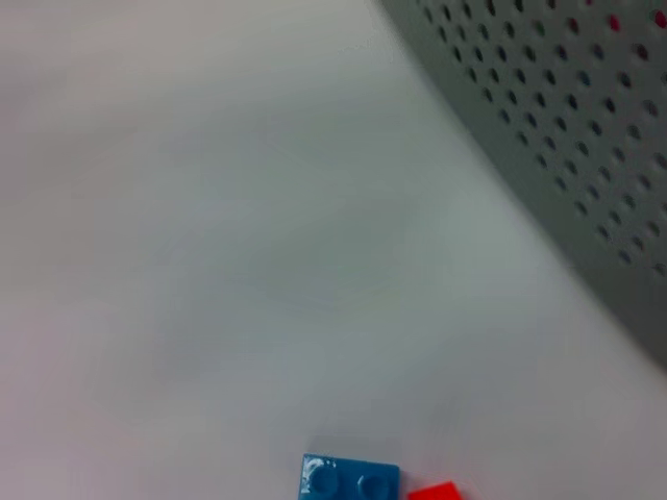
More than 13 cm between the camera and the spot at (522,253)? Yes.
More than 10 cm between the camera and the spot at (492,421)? Yes.
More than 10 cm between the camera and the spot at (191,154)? Yes.
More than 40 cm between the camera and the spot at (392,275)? No.
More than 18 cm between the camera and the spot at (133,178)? Yes.
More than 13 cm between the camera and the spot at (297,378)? Yes.
